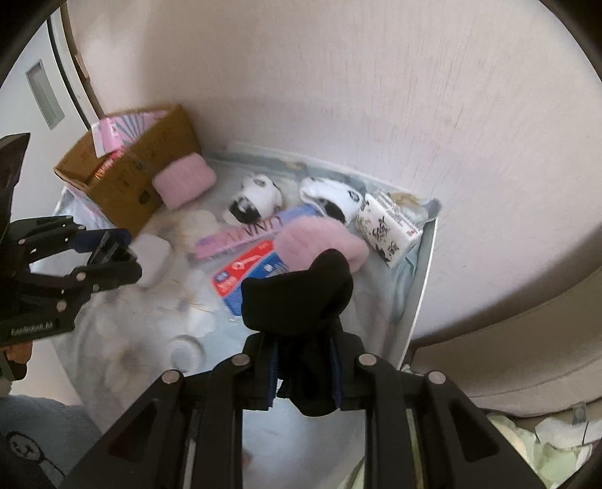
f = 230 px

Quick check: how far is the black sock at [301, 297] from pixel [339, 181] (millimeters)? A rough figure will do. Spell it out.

One hundred ninety-eight millimetres.

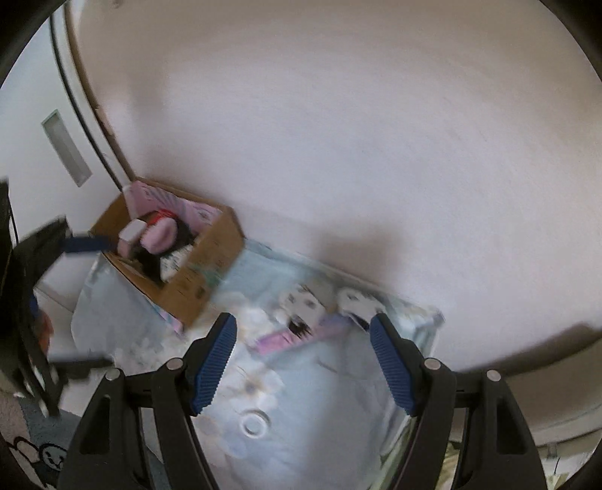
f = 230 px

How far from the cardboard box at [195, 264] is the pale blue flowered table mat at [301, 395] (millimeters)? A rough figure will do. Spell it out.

Two hundred twenty-eight millimetres.

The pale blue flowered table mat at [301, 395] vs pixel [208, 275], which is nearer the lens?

The pale blue flowered table mat at [301, 395].

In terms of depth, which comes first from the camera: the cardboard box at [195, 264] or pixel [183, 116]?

Pixel [183, 116].

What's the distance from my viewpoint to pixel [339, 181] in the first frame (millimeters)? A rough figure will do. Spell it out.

Two hundred fifty-four millimetres.

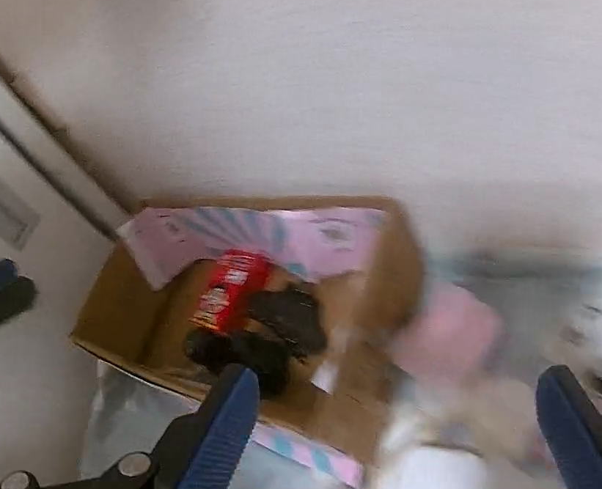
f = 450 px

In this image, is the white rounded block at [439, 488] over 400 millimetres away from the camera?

No.

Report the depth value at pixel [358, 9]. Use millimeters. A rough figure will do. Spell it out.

Two hundred ten millimetres.

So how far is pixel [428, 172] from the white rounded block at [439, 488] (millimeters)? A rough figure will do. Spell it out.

Two hundred fifteen millimetres.

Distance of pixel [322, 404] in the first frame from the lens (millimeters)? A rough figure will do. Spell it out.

Eighty-seven millimetres.

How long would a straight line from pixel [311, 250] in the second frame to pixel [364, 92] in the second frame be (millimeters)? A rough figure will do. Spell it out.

Two hundred thirteen millimetres.

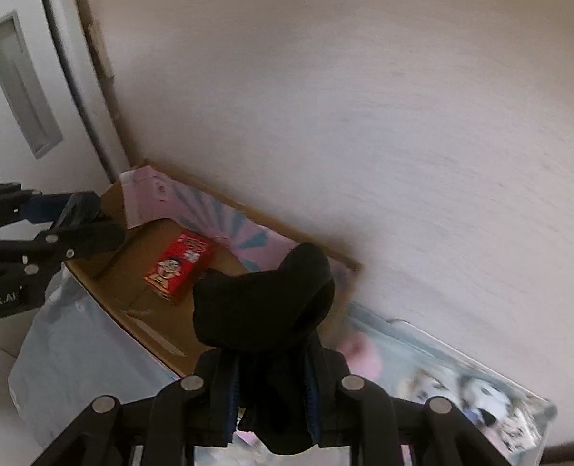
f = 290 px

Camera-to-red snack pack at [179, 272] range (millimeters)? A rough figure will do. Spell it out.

Three hundred twenty millimetres.

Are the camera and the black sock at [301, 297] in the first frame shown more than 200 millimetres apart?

No.

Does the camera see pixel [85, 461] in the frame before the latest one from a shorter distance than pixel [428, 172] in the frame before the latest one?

No.

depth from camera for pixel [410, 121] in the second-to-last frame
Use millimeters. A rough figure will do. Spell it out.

Two hundred fifty-five millimetres.

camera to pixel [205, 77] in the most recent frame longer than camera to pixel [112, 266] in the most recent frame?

No.

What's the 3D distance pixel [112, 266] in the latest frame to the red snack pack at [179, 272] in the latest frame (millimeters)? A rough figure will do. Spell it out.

One hundred thirteen millimetres.

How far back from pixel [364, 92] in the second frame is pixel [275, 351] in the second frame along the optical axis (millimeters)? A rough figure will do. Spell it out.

One hundred seventy millimetres.

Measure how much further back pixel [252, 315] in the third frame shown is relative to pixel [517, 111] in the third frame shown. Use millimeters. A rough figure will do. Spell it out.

Two hundred five millimetres.

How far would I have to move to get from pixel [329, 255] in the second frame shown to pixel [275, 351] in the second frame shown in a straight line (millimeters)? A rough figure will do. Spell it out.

One hundred fifty-four millimetres.

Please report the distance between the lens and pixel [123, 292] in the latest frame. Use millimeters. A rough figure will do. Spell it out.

Three hundred twenty millimetres.

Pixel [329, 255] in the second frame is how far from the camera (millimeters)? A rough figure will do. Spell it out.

Three hundred three millimetres.

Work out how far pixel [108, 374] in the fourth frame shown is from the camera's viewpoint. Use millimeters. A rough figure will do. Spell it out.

Two hundred sixty-one millimetres.

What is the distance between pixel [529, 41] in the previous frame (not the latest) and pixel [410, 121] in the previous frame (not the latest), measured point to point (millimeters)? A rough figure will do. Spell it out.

Ninety millimetres.

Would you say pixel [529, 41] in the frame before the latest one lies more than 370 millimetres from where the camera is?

No.

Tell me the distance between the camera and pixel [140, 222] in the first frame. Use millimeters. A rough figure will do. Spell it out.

Two hundred fifty-eight millimetres.

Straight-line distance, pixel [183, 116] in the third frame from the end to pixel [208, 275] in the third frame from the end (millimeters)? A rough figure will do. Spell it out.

Two hundred twenty-four millimetres.

